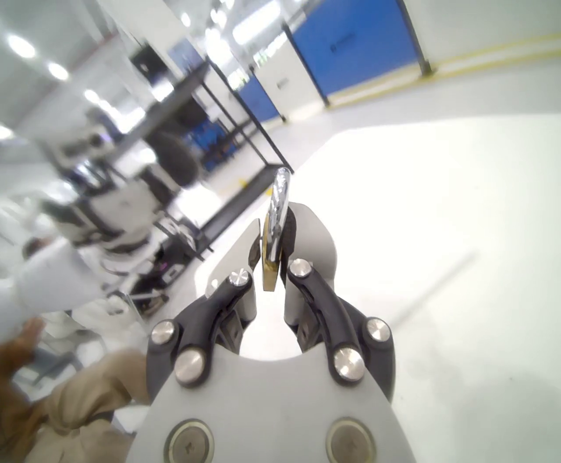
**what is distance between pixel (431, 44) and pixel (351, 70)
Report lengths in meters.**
About 0.88 m.

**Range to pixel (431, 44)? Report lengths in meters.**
About 1.59 m.

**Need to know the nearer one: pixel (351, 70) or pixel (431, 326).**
Pixel (431, 326).

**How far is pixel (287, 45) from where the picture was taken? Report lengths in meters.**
About 2.58 m.

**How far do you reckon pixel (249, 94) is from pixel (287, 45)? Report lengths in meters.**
About 1.37 m.

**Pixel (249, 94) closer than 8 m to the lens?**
Yes.

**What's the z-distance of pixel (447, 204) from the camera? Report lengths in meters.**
About 0.26 m.

